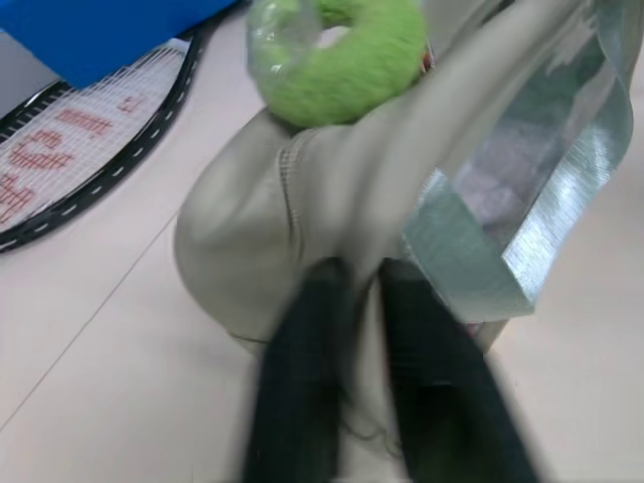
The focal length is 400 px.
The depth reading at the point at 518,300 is 13.2 cm.
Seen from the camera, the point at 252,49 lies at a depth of 12.1 cm.
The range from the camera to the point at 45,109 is 47.6 cm.
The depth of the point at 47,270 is 33.4 cm.
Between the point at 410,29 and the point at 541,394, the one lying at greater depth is the point at 541,394.
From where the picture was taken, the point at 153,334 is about 26.8 cm away.
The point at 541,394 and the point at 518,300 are 9.4 cm apart.
